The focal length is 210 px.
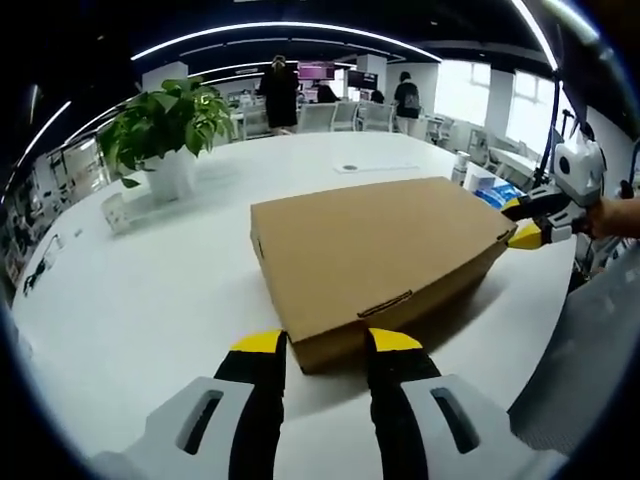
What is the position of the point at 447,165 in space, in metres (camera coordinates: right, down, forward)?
(0.453, -0.272, 0.676)

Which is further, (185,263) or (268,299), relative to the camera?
(185,263)

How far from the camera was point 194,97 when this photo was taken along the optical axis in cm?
35.6

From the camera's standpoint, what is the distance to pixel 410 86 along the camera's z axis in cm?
264.8

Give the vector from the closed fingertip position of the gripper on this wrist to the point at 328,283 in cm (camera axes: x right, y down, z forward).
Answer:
(0.3, -2.2, 0.4)

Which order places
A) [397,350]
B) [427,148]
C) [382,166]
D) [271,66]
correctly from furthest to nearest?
[271,66] → [427,148] → [382,166] → [397,350]

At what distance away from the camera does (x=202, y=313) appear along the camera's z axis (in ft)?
0.658

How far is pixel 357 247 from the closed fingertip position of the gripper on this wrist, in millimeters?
58

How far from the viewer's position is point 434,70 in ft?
12.805

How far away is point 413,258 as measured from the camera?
5.77 inches

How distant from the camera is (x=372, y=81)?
311.0 cm

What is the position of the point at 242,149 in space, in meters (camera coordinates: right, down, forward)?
(-0.348, -0.358, 0.760)

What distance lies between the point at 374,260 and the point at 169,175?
1.617 ft

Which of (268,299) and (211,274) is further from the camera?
(211,274)

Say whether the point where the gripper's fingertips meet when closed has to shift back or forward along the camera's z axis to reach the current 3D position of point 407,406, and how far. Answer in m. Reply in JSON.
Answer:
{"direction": "back", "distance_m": 0.079}

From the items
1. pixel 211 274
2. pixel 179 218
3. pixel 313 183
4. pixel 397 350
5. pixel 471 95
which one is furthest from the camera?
pixel 471 95

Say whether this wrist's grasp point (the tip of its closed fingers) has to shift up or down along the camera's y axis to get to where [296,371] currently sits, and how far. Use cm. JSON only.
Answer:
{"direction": "down", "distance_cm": 7.1}

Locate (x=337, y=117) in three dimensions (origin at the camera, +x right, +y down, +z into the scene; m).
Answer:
(0.122, -1.518, 2.373)

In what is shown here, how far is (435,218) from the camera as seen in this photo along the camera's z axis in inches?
7.52

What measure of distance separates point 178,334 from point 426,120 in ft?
14.850

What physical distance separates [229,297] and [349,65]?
7.742 m

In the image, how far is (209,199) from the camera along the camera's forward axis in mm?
414

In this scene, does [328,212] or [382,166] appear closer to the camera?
[328,212]

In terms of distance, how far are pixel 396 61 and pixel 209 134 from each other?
740.2 centimetres

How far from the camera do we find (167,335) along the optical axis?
169mm

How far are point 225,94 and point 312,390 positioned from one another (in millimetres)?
6939

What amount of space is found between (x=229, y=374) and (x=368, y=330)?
77 mm
